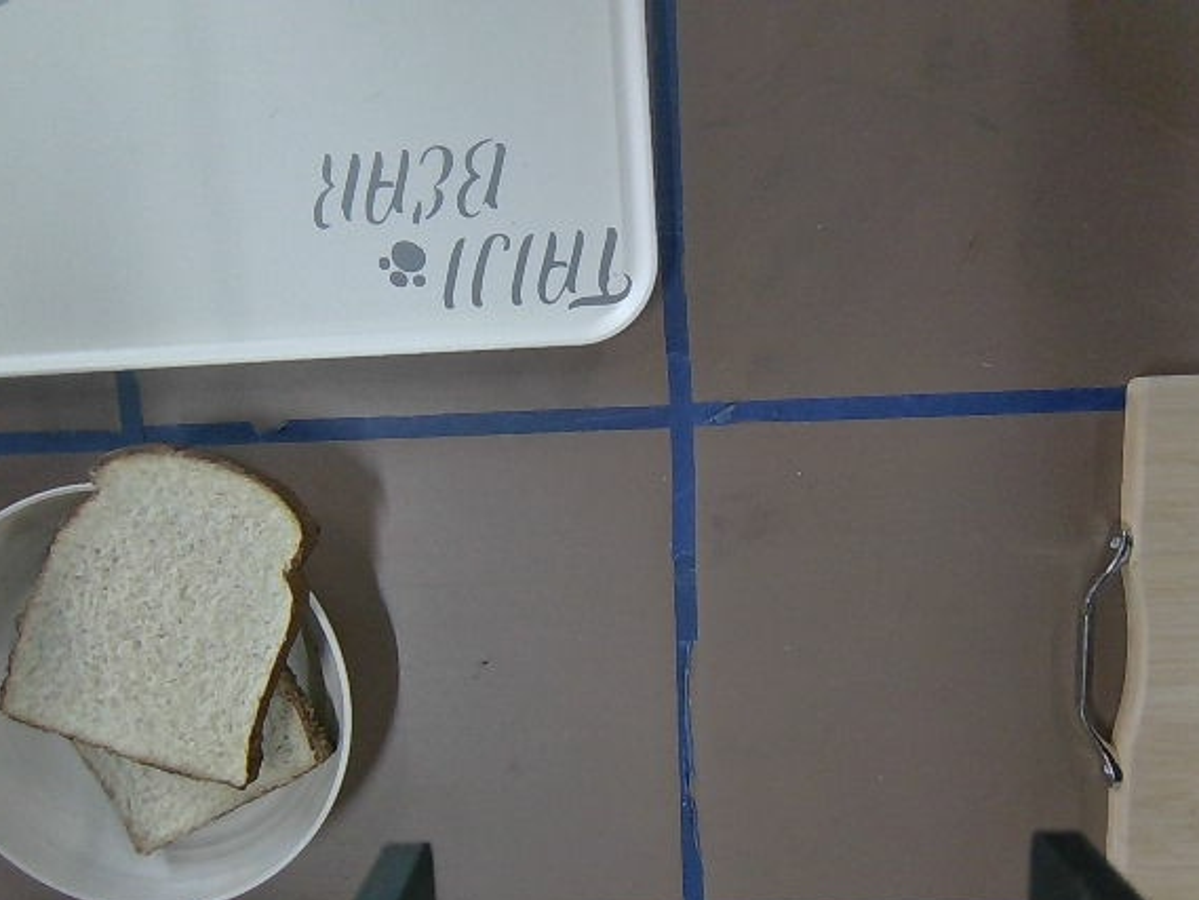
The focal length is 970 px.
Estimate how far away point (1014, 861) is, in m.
0.452
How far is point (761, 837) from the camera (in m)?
0.456
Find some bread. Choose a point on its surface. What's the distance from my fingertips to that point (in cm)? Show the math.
Where the fingertips would meet: pixel (727, 865), depth ≈ 16.0 cm
Bread: pixel (161, 610), depth ≈ 40.2 cm
Ahead = object depth - fingertip depth = 40.2 - 16.0 = 24.2 cm
Right of the fingertips ≈ -21.8 cm
Down from the fingertips ≈ -1.4 cm
Straight-line distance = √(ahead² + right² + down²) = √(24.2² + (-21.8)² + (-1.4)²) = 32.6 cm
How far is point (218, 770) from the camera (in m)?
0.415
